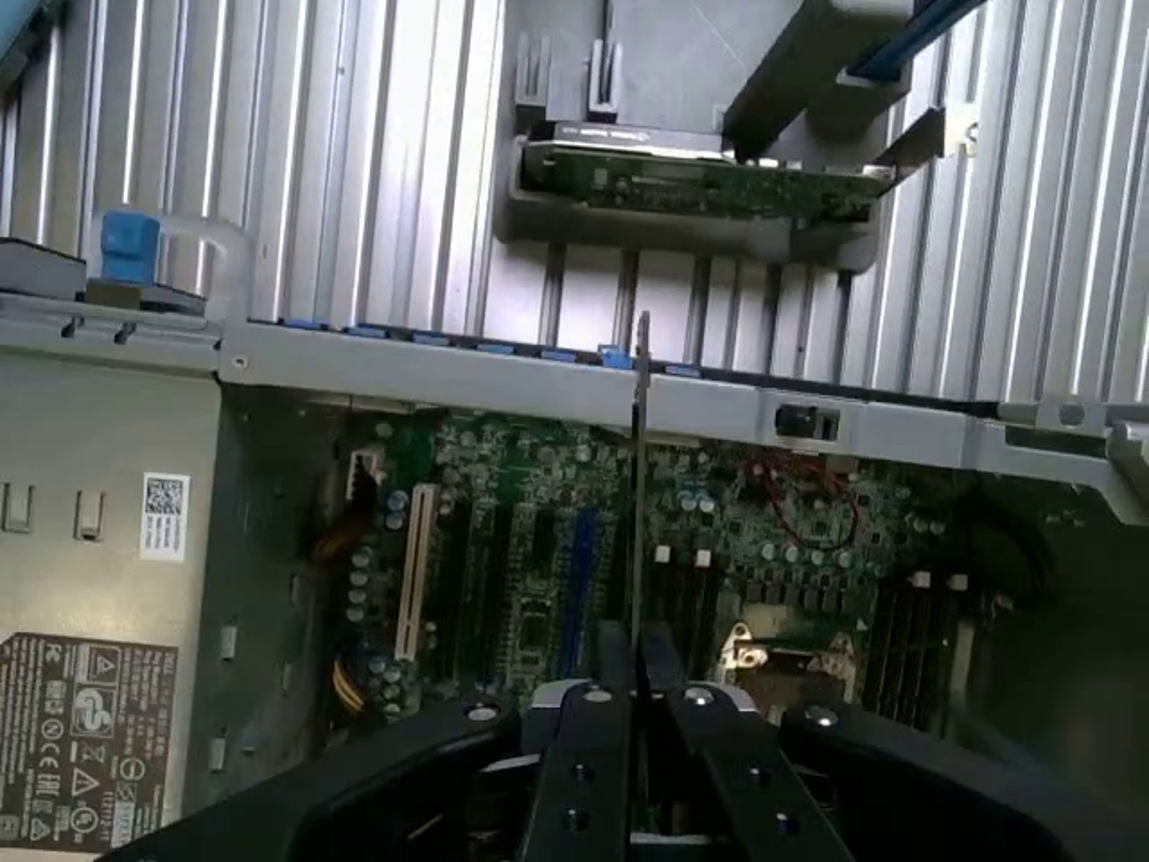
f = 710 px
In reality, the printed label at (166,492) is 1.2 centimeters wide.
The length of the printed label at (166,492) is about 2.5 centimeters.
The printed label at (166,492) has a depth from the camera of 20.6 centimeters.
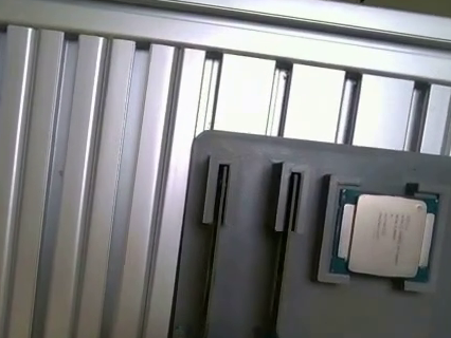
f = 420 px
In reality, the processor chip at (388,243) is 3.8 centimeters wide.
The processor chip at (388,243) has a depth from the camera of 21.8 centimeters.
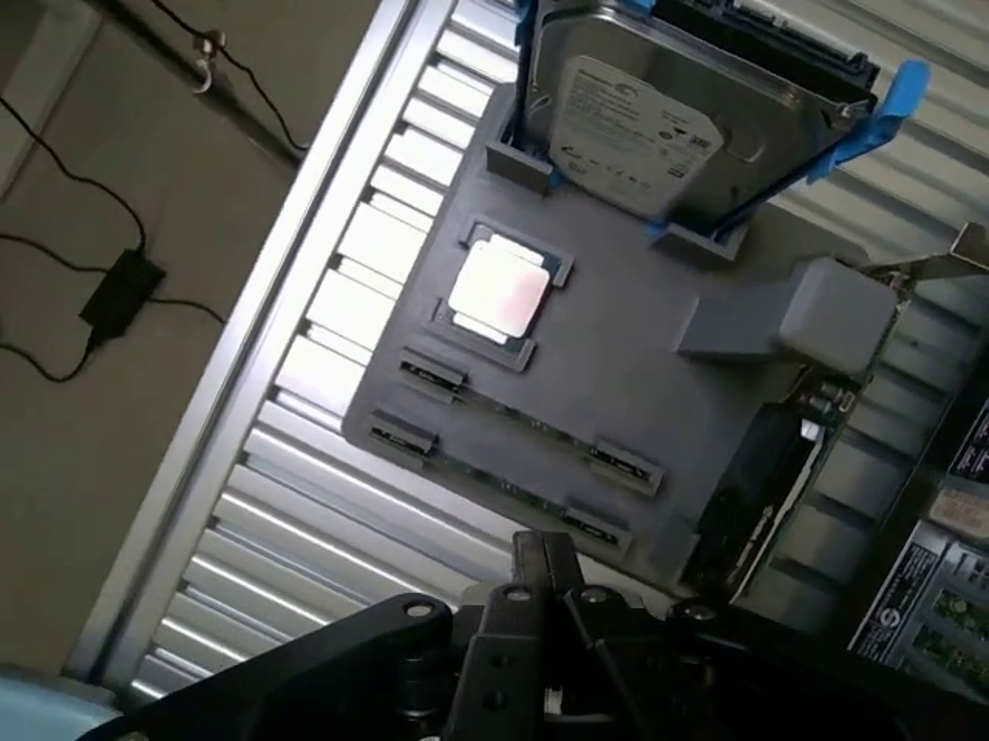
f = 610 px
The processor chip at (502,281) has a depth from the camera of 30.5 centimeters.
